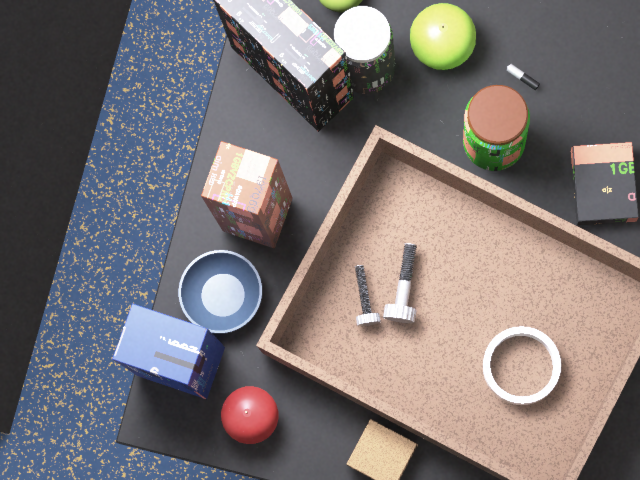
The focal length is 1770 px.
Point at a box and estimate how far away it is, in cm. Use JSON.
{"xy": [604, 183], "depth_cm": 214.1}
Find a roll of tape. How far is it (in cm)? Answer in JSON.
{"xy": [542, 340], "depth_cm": 211.0}
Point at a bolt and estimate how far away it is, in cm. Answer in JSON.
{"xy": [364, 300], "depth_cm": 213.8}
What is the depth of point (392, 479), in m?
2.091
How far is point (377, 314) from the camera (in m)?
2.132
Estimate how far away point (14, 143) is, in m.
2.517
